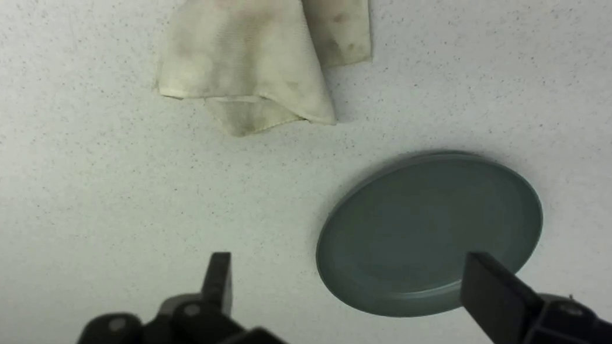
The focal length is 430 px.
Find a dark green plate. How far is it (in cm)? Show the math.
Location: (446, 205)
Opposite edges: (332, 292), (520, 176)
Size in the image = √((520 − 332)² + (292 − 176)²) = 221 px
Actual size ≈ 25.8 cm
Distance = focal length × actual size / size in the image = 430 × 25.8 / 221 = 50.2 cm
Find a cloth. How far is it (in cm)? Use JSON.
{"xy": [238, 62], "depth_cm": 33.8}
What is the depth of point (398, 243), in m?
0.540
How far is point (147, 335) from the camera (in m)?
0.112
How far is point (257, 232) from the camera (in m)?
0.536
